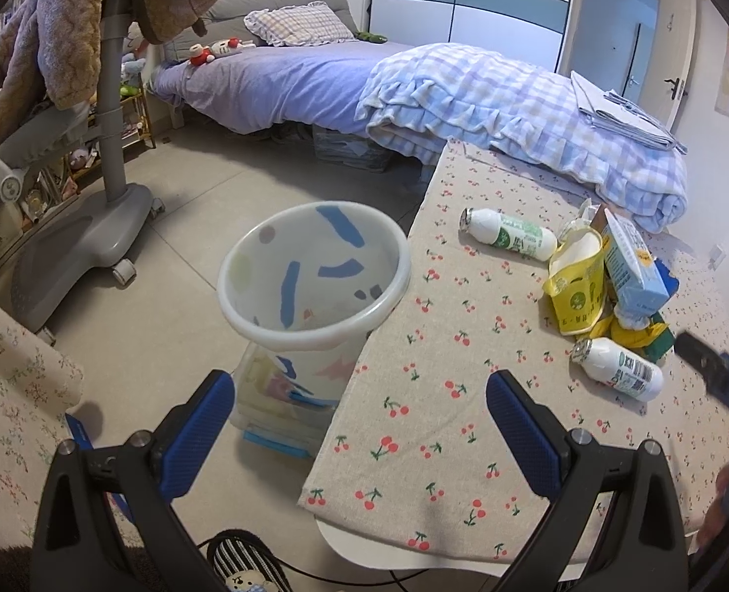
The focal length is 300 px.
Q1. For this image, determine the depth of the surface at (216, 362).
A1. 52.6 centimetres

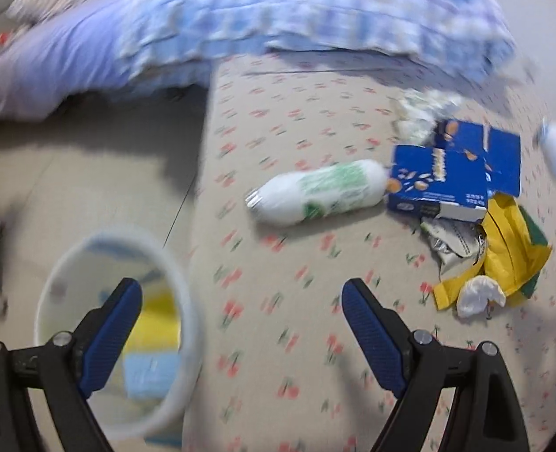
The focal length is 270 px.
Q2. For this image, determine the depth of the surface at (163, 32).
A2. 31.7 centimetres

